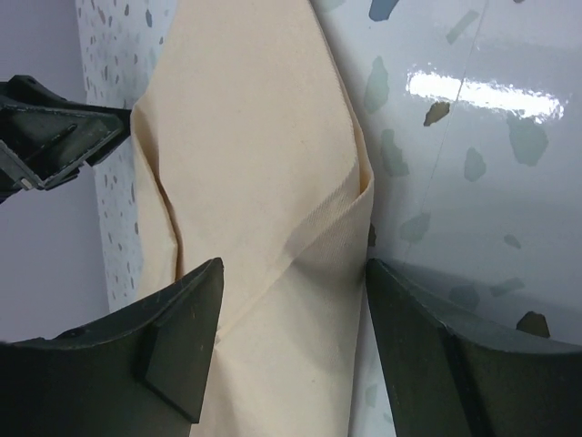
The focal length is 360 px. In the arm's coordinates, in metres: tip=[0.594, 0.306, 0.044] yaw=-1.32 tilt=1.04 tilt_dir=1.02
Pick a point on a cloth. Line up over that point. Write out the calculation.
Cloth: at (255, 177)
Spot straight below the gripper: (305, 264)
Gap right in the image ≈ -0.063 m
Gap up in the image ≈ 0.032 m
Image right, in the arm's axes = (cos(yaw), sin(yaw)) = (cos(-1.32), sin(-1.32)) = (0.248, -0.969)
Image up, in the arm's axes = (-sin(yaw), cos(yaw)) = (0.969, 0.248)
Move = gap right × image right + gap up × image up = -0.063 × (0.248, -0.969) + 0.032 × (0.969, 0.248) = (0.015, 0.069) m
New position = tip + move = (0.594, 0.306) + (0.015, 0.069) = (0.609, 0.375) m
Distance to move = √(0.015² + 0.069²) = 0.071 m
Lined up to begin with (within 0.02 m)? 0.071 ≥ 0.02, so no
